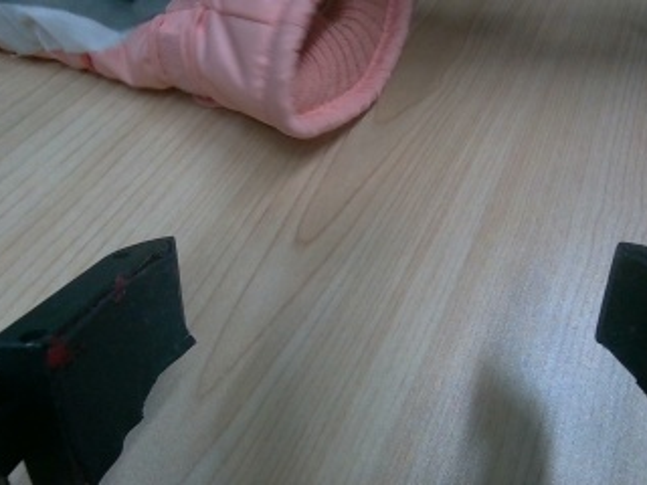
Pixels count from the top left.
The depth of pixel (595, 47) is 18.2 centimetres.
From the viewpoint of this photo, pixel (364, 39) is 16.4 centimetres away.
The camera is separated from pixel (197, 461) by 10.5 centimetres.
